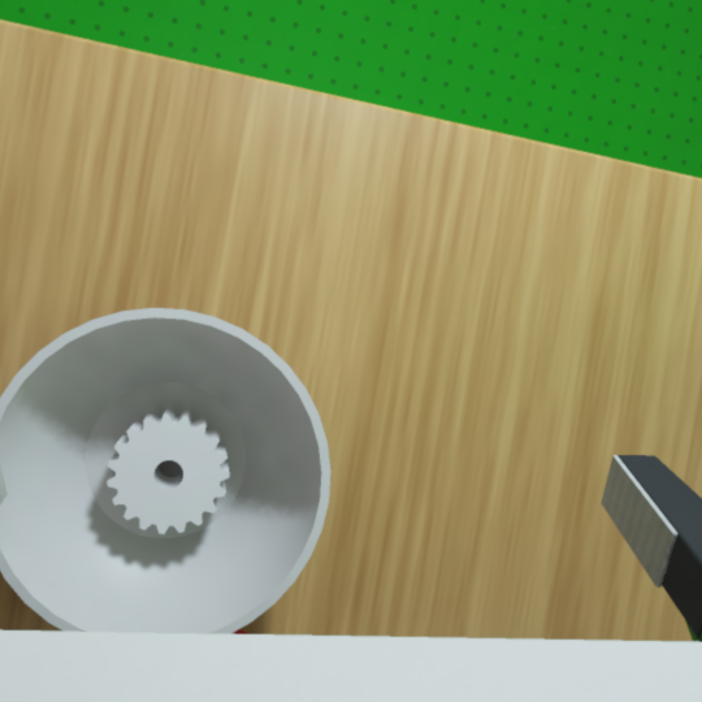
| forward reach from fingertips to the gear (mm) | 87 |
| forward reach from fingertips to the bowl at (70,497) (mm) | 92 |
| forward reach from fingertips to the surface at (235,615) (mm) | 62 |
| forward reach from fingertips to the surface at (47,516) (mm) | 83 |
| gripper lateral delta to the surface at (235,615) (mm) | left: 22 |
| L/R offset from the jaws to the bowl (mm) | left: 82 |
